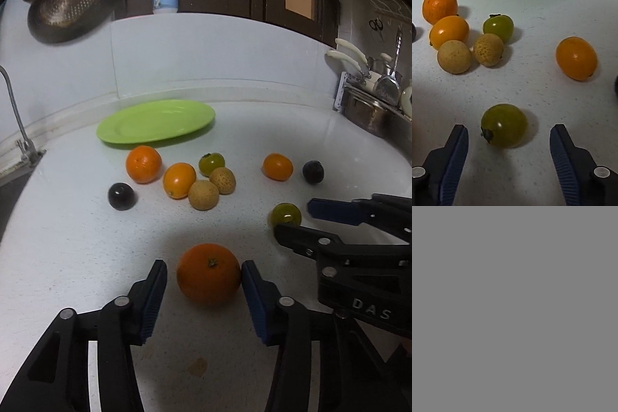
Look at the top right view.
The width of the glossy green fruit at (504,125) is 3 cm.
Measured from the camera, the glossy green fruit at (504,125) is 12 cm away.
